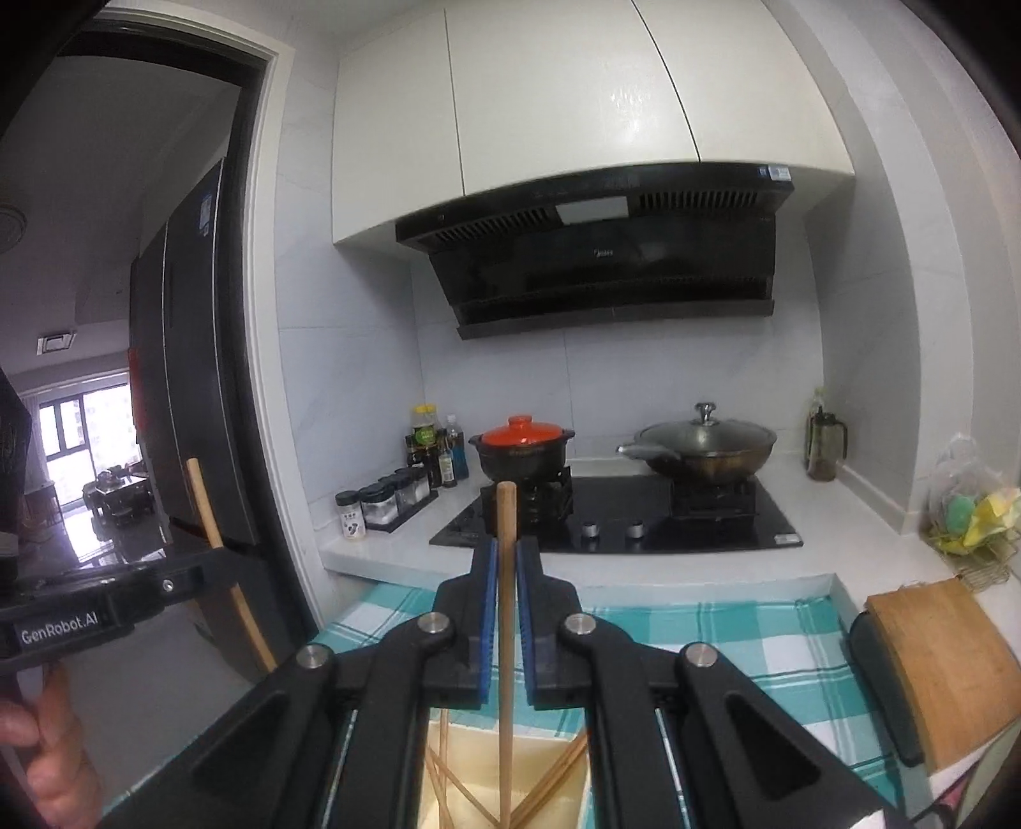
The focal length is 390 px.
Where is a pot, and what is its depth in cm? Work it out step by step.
Location: (522, 450)
Edge pixels: (473, 446), (565, 451)
Span in pixels = √((565 − 473)² + (451 − 446)²) = 92 px
Actual span ≈ 20.7 cm
Depth = focal length × actual span ÷ span in pixels = 390 × 20.7 ÷ 92 = 87.8 cm
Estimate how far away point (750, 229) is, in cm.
66.2
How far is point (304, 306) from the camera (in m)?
0.757
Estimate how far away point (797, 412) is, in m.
0.871
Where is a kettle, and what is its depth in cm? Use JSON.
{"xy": [824, 433], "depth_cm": 75.2}
